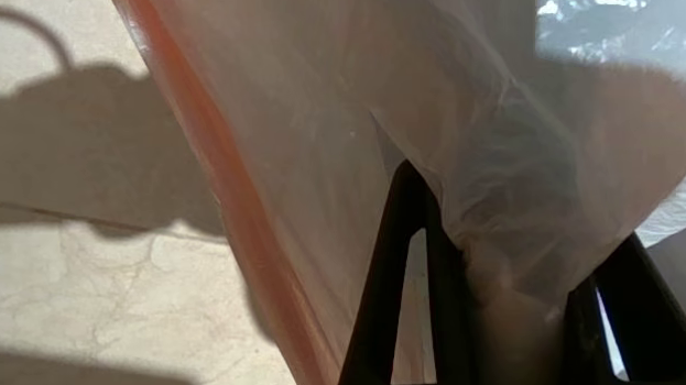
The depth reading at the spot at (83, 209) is 43 cm.
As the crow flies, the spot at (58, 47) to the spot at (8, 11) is 3 cm.
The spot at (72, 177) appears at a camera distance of 43 cm.
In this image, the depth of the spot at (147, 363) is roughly 46 cm.
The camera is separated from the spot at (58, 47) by 41 cm.
